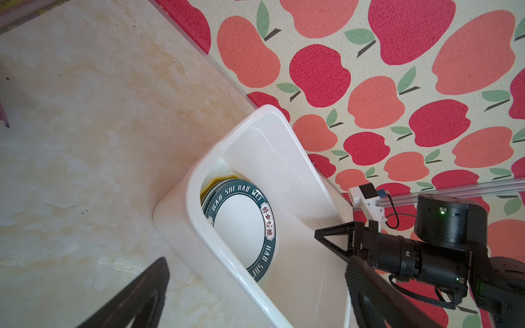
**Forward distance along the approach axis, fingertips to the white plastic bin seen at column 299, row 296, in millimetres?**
Around 141 millimetres to go.

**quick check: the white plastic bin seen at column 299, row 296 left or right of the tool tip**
Looks like right.

